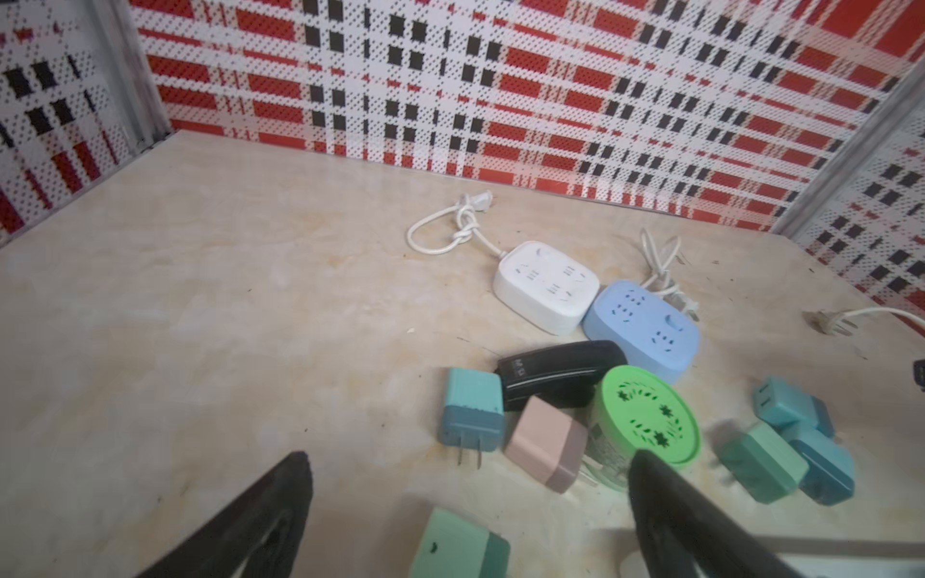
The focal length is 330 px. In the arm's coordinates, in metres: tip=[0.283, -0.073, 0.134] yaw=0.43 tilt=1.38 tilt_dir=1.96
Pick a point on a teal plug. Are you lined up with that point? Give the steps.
Teal plug: pixel (473, 414)
Spot straight below the gripper: (424, 573)
Offset right in the image ≈ 0.025 m
Offset up in the image ≈ 0.078 m
Image right, in the arm's axes = (cos(yaw), sin(yaw)) = (cos(0.43), sin(0.43)) = (0.909, 0.417)
Image up, in the arm's axes = (-sin(yaw), cos(yaw)) = (-0.417, 0.909)
Move = offset right × image right + offset up × image up = 0.025 × (0.909, 0.417) + 0.078 × (-0.417, 0.909) = (-0.010, 0.081) m
Target = tip + move = (0.283, -0.073) + (-0.010, 0.081) = (0.273, 0.008) m
Distance to move = √((-0.010)² + 0.081²) = 0.082 m
Lined up (within 0.02 m)? 0.082 ≥ 0.02, so no
